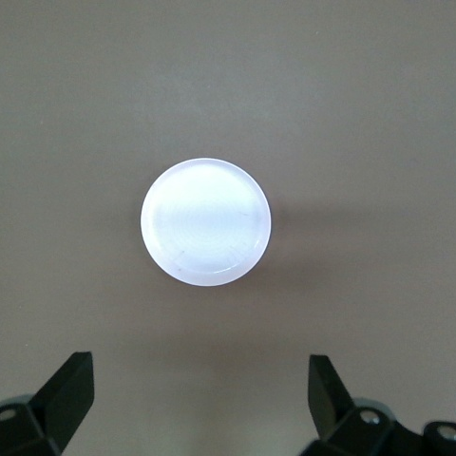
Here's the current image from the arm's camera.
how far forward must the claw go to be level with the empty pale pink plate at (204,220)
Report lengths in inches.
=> ~14.7 in
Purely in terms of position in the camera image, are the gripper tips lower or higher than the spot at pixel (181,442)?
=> higher
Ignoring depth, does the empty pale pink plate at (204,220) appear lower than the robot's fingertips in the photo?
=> no
